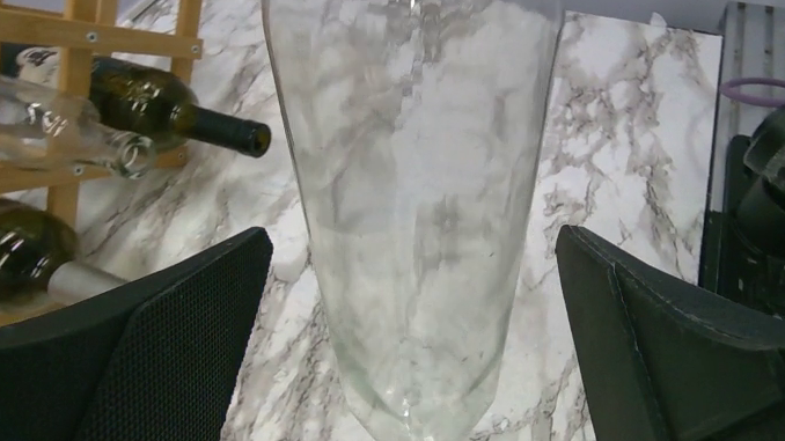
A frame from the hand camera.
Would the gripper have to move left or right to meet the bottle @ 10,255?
Left
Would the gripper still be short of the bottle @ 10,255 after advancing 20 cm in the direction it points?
Nope
